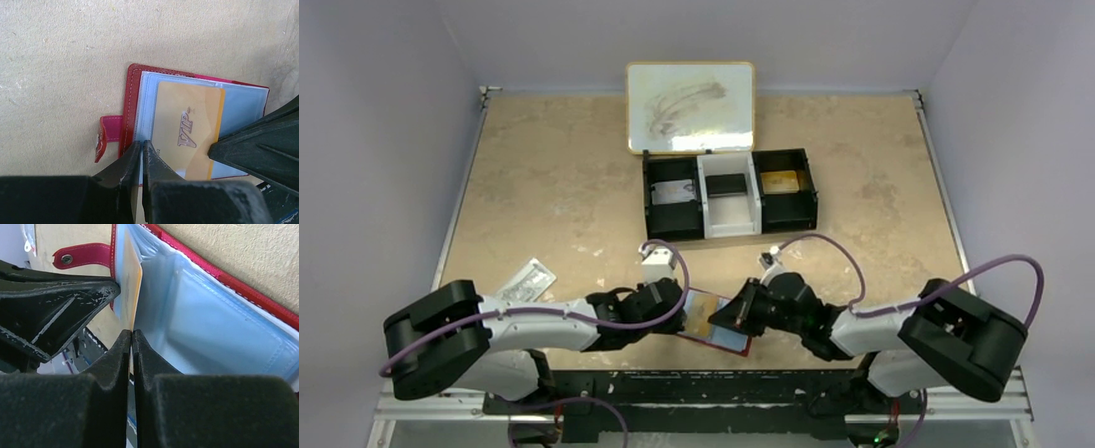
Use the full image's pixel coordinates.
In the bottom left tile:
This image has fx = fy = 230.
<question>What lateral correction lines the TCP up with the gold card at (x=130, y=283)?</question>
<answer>Left: 0.1 centimetres</answer>
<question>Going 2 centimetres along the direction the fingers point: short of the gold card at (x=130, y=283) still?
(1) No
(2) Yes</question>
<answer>(2)</answer>
